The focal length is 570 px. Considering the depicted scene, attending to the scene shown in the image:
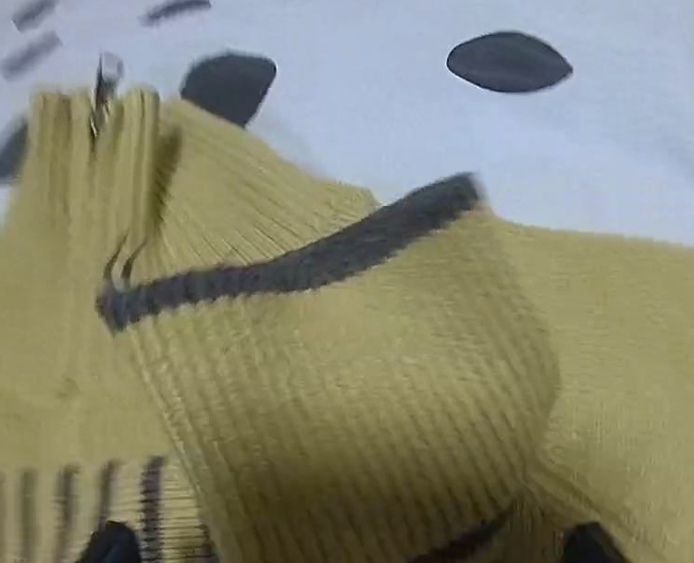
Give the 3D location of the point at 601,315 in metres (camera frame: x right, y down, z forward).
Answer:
(0.084, 0.009, 0.175)

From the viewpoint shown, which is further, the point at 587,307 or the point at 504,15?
the point at 504,15

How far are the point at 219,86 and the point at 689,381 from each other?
291mm

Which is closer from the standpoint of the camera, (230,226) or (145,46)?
(230,226)

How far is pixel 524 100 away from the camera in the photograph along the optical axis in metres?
0.263

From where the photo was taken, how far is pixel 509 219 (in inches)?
8.70

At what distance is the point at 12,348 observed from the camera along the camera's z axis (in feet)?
0.717

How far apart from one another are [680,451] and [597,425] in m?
0.028

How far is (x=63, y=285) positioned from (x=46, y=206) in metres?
0.050

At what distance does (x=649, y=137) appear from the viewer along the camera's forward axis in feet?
0.780

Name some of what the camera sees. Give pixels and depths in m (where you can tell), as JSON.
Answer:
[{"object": "ribbed cuff", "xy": [349, 410]}, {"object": "zip collar", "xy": [99, 152], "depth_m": 0.248}]

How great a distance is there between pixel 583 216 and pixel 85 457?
8.36 inches

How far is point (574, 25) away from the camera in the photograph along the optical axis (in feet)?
1.015

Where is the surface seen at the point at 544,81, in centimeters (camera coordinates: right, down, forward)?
(10.1, -10.7, 27.1)

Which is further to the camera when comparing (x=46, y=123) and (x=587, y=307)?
(x=46, y=123)

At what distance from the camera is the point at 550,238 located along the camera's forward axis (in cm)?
19.6

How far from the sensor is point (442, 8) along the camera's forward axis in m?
0.341

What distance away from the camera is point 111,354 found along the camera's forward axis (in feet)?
0.678
